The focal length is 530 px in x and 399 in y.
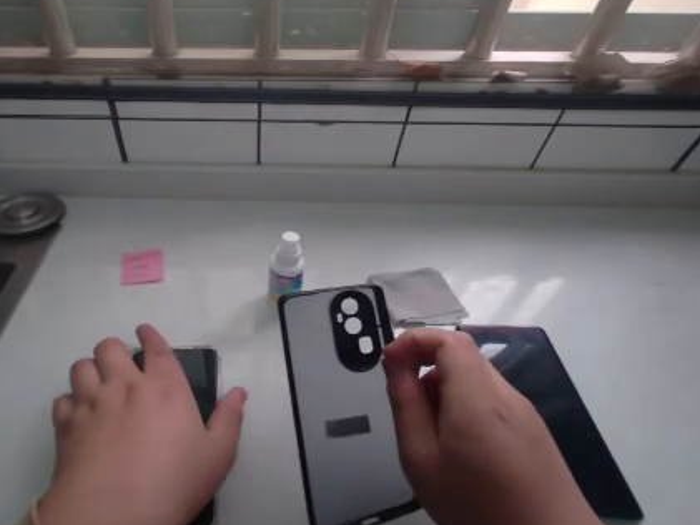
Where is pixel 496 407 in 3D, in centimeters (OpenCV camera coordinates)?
(7.0, 9.3, 33.5)

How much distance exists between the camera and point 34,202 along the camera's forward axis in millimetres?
538

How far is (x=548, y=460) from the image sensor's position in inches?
13.40

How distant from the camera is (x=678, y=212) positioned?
0.663 m

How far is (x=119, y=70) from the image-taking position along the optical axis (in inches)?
17.43

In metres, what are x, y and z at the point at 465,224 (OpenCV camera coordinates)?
(0.121, -0.060, 0.622)

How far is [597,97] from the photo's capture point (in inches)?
20.99

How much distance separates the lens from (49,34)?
1.332 ft

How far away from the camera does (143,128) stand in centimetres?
52.5

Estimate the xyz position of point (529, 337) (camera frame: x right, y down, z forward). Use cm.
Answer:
(14.1, 7.4, 52.0)

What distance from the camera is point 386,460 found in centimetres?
37.6

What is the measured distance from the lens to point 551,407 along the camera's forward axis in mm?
478
